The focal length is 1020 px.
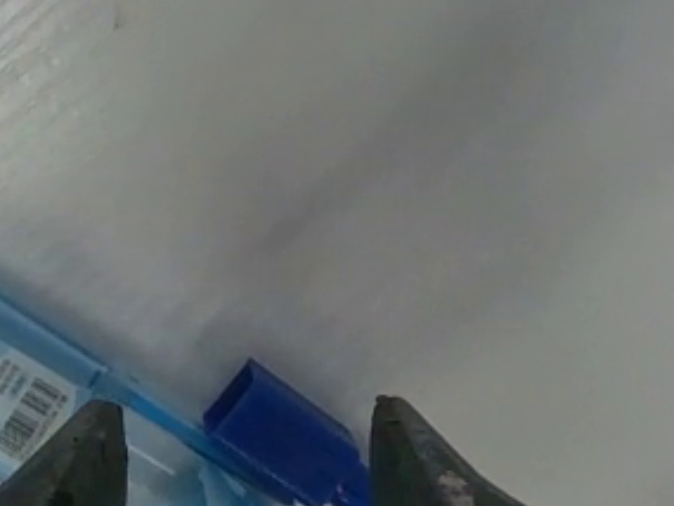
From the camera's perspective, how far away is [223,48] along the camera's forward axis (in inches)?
6.16

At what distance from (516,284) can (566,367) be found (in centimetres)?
1.8

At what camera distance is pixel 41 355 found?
0.502ft

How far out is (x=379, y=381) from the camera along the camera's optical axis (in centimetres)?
17.3

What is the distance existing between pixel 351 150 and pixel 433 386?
43mm

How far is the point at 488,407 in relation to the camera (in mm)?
179

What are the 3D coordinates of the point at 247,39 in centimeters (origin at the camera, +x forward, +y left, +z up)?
(15.7, 1.4, 3.3)

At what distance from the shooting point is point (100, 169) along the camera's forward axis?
15.7 cm

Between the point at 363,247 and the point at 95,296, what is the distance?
44 millimetres

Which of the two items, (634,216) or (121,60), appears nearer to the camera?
(121,60)

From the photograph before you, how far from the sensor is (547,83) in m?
0.167

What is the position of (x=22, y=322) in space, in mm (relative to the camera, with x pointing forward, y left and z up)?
(154, 49, -11)

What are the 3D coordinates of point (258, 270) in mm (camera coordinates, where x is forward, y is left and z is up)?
(165, 13, -3)

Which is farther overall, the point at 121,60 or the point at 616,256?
the point at 616,256

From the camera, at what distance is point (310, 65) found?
16.0cm

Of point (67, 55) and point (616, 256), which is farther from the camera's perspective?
point (616, 256)

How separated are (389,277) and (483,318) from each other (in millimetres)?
18

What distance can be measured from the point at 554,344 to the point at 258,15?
2.93 inches

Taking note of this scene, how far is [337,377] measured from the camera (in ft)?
0.564

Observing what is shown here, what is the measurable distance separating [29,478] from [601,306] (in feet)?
0.348

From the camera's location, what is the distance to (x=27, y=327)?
0.153 metres
